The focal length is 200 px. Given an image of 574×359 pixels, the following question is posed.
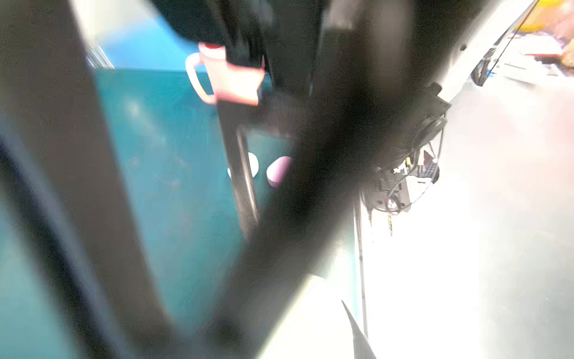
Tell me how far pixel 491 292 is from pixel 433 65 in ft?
1.181

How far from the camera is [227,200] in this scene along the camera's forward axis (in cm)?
34.7

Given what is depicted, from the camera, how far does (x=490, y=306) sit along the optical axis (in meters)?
0.270

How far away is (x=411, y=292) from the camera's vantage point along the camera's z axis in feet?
0.917

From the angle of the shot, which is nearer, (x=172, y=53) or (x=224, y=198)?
(x=224, y=198)

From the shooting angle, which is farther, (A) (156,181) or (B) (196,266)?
(A) (156,181)

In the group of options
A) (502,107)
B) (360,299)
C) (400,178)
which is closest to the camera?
(360,299)

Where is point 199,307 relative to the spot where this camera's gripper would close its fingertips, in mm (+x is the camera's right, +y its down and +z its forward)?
(-113, 92, 177)

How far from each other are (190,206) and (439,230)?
0.408m

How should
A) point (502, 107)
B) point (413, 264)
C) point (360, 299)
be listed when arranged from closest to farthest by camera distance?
point (360, 299) → point (413, 264) → point (502, 107)

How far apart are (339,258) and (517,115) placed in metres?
0.516

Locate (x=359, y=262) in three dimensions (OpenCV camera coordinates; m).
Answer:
(0.113, 0.093, 0.298)

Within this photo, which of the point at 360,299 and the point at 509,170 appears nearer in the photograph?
the point at 360,299

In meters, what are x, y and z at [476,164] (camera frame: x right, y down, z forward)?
(0.367, -0.056, 0.380)

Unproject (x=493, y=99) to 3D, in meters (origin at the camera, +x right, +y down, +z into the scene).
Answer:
(0.487, -0.209, 0.466)

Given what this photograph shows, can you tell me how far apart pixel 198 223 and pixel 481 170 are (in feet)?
1.693

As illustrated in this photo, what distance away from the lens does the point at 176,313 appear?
26.9 cm

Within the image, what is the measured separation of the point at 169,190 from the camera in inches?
14.04

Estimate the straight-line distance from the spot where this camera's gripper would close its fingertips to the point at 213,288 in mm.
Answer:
224

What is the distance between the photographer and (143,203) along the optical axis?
13.62 inches

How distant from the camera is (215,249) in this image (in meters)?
0.308

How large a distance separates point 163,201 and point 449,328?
0.456m

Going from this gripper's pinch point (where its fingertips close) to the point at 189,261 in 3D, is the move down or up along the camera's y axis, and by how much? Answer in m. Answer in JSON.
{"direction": "down", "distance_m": 0.041}

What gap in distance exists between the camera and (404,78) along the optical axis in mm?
71

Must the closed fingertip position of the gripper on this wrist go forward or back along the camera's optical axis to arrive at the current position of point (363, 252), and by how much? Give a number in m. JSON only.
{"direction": "forward", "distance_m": 0.209}

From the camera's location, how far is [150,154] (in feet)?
1.295

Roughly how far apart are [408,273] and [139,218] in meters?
0.428
